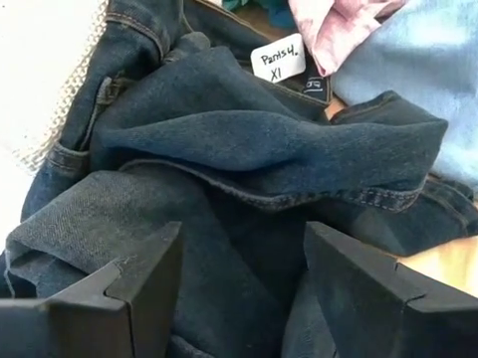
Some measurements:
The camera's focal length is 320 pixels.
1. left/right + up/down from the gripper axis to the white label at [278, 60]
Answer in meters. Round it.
It's 0.04 meters right and 0.06 meters up in the gripper's frame.
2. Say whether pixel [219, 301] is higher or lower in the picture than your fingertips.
In the picture, pixel [219, 301] appears lower than the fingertips.
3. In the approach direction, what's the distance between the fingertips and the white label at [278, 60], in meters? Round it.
The white label at [278, 60] is 0.21 meters ahead.
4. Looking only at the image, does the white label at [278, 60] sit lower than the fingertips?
No.
